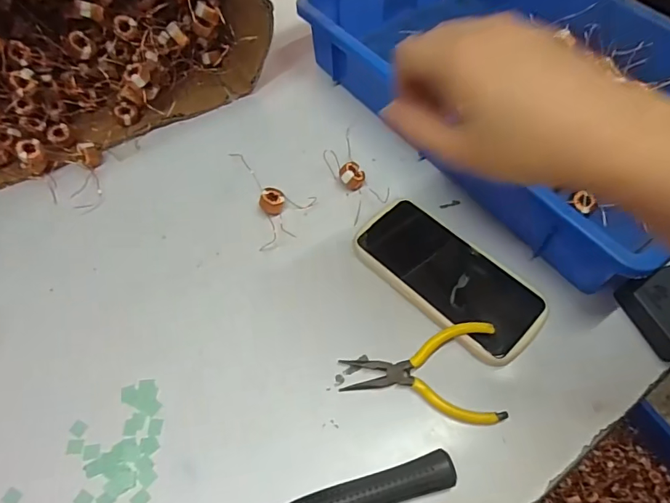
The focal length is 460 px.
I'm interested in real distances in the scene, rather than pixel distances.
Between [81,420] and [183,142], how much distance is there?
11.39 inches

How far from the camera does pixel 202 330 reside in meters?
0.38

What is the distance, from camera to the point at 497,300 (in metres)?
0.37

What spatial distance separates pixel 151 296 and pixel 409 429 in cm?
24.4

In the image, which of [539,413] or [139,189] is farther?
[139,189]

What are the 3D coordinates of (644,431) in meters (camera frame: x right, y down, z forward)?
(0.620, 0.361, 0.912)

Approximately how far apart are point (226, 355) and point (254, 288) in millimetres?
63

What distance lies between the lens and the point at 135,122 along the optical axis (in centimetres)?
49.6

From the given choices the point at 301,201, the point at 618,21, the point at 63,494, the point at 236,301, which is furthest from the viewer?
the point at 618,21

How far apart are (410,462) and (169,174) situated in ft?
1.15

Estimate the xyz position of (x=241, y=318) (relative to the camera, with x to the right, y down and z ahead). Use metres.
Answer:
(-0.080, 0.058, 0.388)

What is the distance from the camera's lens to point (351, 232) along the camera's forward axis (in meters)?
0.43

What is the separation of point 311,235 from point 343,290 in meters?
0.06

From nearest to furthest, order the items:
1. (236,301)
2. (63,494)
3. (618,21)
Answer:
(63,494) < (236,301) < (618,21)

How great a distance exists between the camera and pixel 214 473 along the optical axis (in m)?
0.33

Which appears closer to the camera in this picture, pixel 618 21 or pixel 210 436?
pixel 210 436

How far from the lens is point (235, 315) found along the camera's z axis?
0.39 meters

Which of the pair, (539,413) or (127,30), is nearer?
(539,413)

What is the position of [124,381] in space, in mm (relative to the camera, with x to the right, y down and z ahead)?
(-164, 101, 356)

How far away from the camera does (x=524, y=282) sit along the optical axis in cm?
38.6

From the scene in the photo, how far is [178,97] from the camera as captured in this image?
0.52 meters

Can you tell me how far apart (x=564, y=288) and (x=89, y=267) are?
1.374ft

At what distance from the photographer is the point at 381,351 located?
0.37 meters
